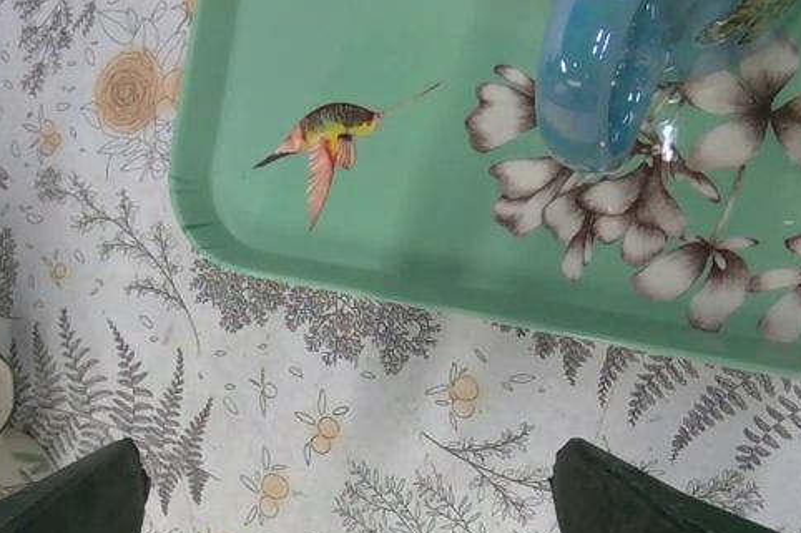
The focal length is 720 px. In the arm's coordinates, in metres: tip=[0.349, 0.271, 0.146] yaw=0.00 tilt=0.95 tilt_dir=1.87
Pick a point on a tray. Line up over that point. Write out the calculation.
Tray: pixel (356, 32)
Where the gripper would land: (490, 415)
Error right in the picture: about -0.052 m
Error up in the picture: about 0.156 m
Picture right, in the arm's axes = (cos(yaw), sin(yaw)) = (cos(0.00), sin(0.00)) = (1.000, 0.000)
Picture up, in the arm's axes = (-sin(yaw), cos(yaw)) = (0.000, 1.000)
Move = error right * picture right + error up * picture up = -0.052 * (1.000, 0.000) + 0.156 * (0.000, 1.000) = (-0.052, 0.156) m
Goal = tip + move = (0.349, 0.271) + (-0.052, 0.156) = (0.297, 0.427) m
Distance to move = sqrt((-0.052)^2 + 0.156^2) = 0.164 m
Lined up before moving (within 0.02 m)? 0.164 >= 0.02, so no
